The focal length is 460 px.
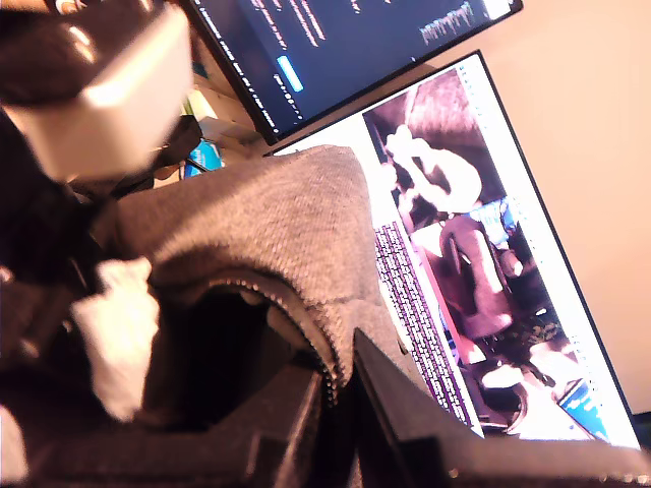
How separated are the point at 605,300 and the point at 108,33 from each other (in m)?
0.693

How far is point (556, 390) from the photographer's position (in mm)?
541

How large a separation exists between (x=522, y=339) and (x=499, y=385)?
6.3cm

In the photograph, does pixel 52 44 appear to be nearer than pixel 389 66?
Yes

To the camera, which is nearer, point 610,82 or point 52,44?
point 52,44

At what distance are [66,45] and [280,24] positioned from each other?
1.743 feet

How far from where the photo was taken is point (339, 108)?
24.54 inches

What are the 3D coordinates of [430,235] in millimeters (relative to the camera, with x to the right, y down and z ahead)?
(125, -14, 586)

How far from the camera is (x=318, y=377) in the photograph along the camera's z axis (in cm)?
10.0

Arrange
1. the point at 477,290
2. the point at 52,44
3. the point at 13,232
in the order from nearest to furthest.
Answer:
the point at 52,44 → the point at 13,232 → the point at 477,290

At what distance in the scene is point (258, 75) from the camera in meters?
0.612

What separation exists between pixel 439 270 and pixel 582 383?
0.670 ft

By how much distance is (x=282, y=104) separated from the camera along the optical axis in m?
0.628

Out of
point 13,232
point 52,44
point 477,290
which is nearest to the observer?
point 52,44

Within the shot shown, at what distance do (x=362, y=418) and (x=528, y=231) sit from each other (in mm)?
507

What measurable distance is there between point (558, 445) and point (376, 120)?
58.4 centimetres

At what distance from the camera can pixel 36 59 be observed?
103mm

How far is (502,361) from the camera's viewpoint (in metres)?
0.559

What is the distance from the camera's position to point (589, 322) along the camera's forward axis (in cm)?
53.2

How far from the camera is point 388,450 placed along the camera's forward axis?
0.262 feet

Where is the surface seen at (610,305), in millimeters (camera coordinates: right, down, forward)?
(383, 81, 636)

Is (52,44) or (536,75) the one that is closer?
(52,44)

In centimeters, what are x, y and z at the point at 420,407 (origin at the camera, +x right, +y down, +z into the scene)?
(1.7, 3.0, 8.7)
